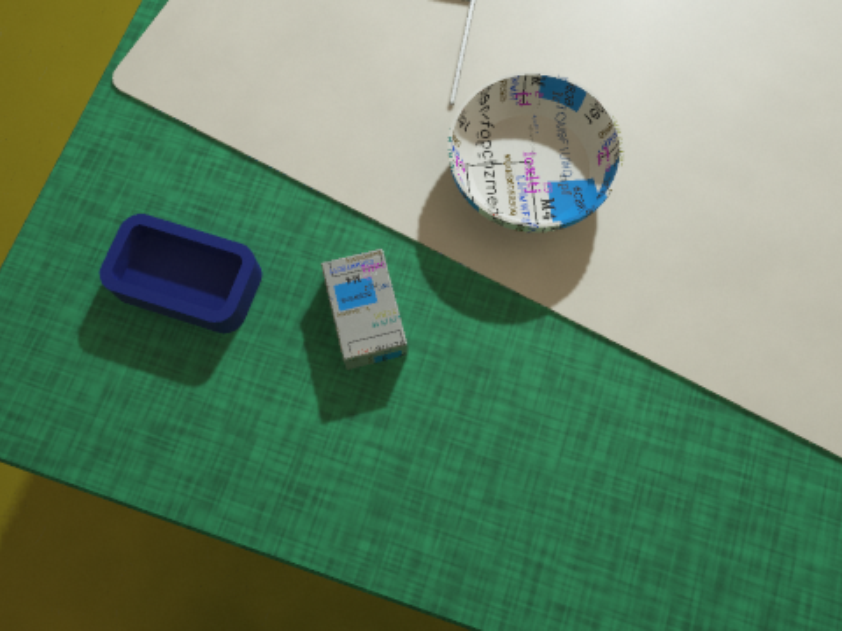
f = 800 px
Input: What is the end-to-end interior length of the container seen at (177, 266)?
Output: 2.6 inches
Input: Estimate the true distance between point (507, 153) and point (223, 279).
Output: 7.0 inches
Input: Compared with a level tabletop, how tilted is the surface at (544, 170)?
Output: 0 degrees
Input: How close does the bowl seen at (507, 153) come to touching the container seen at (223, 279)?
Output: 4.6 inches
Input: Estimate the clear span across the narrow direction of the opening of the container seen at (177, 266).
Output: 1.3 inches
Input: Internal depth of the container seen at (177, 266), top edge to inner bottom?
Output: 0.6 inches
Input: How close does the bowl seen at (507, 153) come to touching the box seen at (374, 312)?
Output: 2.1 inches
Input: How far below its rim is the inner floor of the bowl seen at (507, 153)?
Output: 0.9 inches
